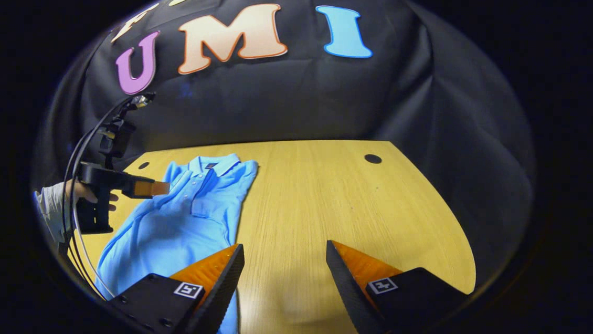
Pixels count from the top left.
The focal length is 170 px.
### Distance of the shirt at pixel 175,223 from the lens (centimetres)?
Approximately 25.8 centimetres.

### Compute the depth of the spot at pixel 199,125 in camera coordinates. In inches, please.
Approximately 20.7 inches.

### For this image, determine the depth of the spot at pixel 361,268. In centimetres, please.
Approximately 8.8 centimetres.

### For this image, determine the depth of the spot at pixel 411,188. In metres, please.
Approximately 0.340 metres.

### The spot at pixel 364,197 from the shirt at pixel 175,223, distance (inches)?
Approximately 15.8 inches.

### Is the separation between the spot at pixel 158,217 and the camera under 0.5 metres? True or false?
True.

